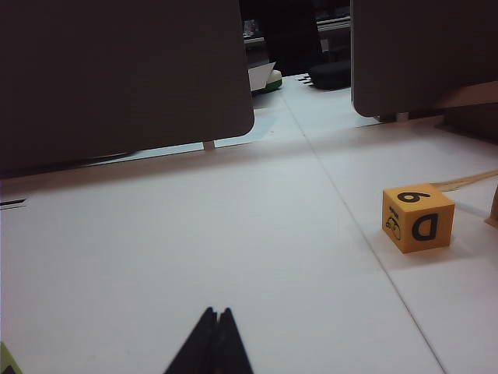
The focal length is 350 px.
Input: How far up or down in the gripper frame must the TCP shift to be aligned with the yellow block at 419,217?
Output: The gripper's vertical error to the yellow block at 419,217, expressed in its own frame, is 13.1 cm down.
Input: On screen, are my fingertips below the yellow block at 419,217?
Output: Yes.
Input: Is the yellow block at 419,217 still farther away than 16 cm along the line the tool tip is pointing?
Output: Yes.
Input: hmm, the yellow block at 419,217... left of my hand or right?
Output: For alignment with the yellow block at 419,217, the direction of travel is right.
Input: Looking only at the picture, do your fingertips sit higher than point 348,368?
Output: Yes.
